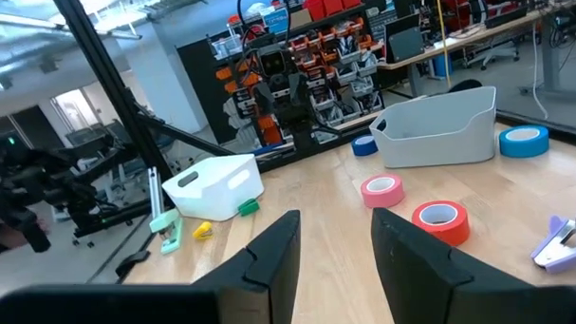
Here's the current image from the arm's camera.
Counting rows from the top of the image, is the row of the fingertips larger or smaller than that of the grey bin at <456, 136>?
larger

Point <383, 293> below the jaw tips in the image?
yes

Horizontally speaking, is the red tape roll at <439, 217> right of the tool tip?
yes

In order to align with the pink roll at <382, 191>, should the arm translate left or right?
right

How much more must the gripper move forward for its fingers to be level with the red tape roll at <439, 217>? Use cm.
21.6 centimeters

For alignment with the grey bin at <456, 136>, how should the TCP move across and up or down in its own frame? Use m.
right 0.218 meters; down 0.062 meters

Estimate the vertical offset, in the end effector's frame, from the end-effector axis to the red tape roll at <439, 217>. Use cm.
down 12.2 centimeters

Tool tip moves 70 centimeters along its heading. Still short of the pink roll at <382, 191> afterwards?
no

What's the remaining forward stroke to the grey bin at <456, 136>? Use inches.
13.9 inches

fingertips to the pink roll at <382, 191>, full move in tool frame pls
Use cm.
right 10.1 centimeters; down 13.2 centimeters; forward 30.8 centimeters

